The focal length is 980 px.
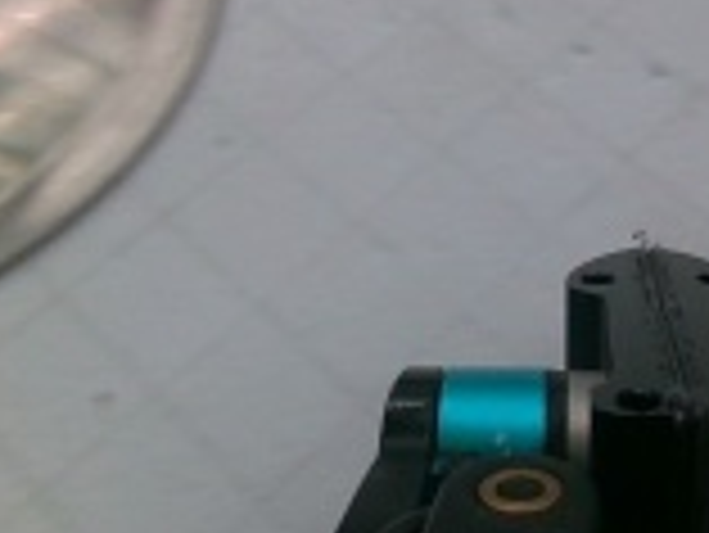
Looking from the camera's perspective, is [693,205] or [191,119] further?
[191,119]

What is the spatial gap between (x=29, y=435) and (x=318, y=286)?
4.5 centimetres

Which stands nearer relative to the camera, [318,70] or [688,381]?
[688,381]

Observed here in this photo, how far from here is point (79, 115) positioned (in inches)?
6.91

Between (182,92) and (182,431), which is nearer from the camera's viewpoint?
(182,431)

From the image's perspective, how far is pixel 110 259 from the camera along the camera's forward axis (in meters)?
0.162

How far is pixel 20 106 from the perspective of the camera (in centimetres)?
17.7

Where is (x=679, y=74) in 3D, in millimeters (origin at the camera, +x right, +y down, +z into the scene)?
(57, -34, 166)

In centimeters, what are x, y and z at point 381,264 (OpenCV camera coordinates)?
(0.5, 0.0, 15.5)

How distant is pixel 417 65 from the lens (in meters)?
0.174

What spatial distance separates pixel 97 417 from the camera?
0.486ft

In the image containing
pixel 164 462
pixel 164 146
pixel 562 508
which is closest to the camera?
pixel 562 508

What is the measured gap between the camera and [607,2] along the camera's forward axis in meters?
0.176

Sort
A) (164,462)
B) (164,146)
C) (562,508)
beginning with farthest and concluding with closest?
(164,146) > (164,462) > (562,508)

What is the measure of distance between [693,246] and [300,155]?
66 mm

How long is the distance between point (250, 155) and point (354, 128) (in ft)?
0.058

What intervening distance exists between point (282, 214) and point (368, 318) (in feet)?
0.079

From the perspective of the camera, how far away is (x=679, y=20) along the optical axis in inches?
6.77

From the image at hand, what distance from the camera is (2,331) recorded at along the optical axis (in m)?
0.158

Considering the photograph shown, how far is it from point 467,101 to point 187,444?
0.238 feet

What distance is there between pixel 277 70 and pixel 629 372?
116mm

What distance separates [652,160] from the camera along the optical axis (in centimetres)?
15.7

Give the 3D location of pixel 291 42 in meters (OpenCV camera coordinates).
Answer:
(-0.010, -0.040, 0.181)
